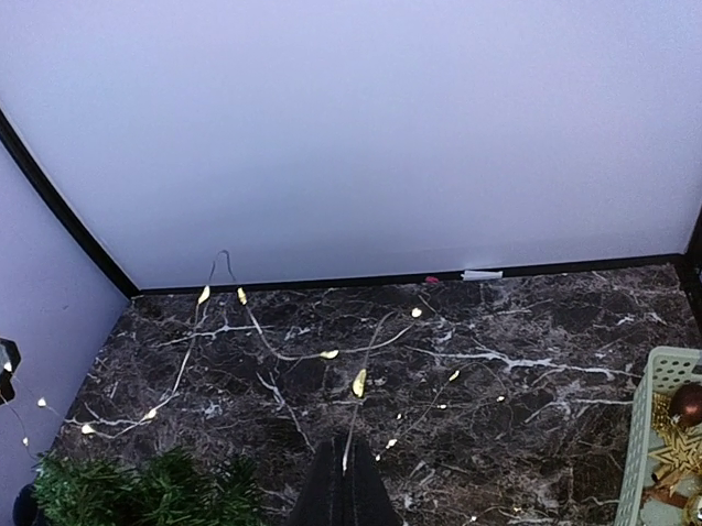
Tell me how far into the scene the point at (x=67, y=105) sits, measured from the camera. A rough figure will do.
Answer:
approx. 494 millimeters
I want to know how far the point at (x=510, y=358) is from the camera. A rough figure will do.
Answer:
approx. 440 millimeters
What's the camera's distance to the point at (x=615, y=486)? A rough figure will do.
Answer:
approx. 282 millimeters
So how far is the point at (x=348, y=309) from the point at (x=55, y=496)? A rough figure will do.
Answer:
approx. 475 millimeters
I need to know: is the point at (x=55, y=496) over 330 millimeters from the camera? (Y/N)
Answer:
N
